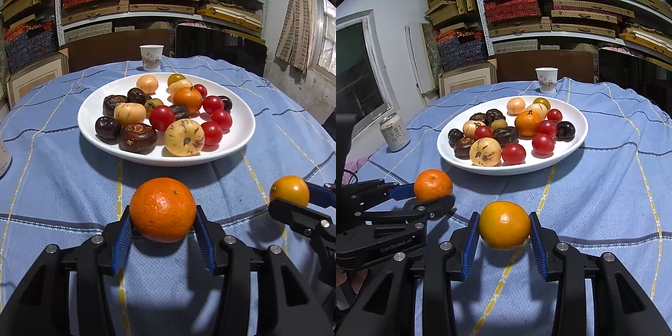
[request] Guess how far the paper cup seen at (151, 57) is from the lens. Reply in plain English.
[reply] The range from the camera to the paper cup seen at (151, 57) is 15.2in.
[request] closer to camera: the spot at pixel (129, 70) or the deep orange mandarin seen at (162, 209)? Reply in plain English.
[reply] Looking at the spot at pixel (129, 70) and the deep orange mandarin seen at (162, 209), what sits nearer the lens is the deep orange mandarin seen at (162, 209).
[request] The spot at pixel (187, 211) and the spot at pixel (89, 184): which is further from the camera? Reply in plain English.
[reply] In this photo, of the spot at pixel (187, 211) and the spot at pixel (89, 184), the more distant one is the spot at pixel (89, 184).
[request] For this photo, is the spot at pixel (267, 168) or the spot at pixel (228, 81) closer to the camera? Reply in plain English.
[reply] Between the spot at pixel (267, 168) and the spot at pixel (228, 81), the lens is nearest to the spot at pixel (267, 168).
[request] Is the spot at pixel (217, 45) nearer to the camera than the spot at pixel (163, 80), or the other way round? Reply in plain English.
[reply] Comparing the spot at pixel (163, 80) and the spot at pixel (217, 45), the smaller distance from the camera belongs to the spot at pixel (163, 80).
